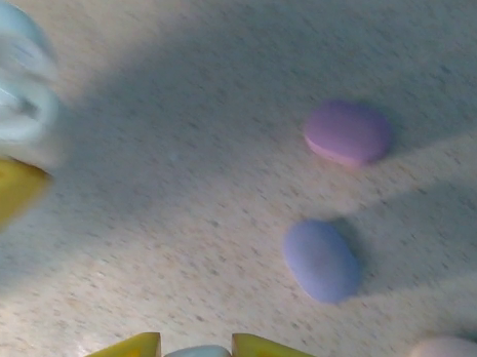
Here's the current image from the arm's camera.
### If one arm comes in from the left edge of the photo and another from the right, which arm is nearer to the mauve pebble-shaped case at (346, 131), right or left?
Right

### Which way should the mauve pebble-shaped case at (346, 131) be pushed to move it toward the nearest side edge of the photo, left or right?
Right

